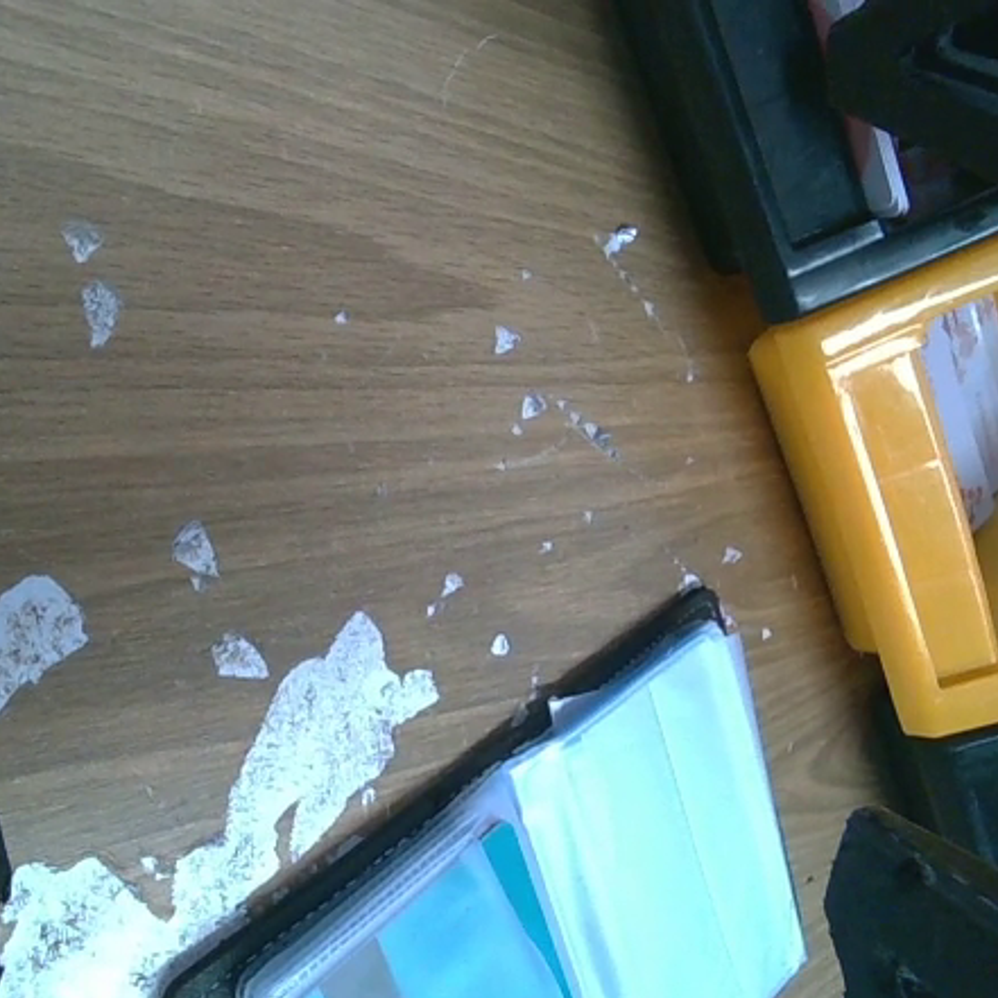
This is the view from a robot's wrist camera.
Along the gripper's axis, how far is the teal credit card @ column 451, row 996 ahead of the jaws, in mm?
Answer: 36 mm
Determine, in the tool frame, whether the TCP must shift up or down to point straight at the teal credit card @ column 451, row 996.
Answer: down
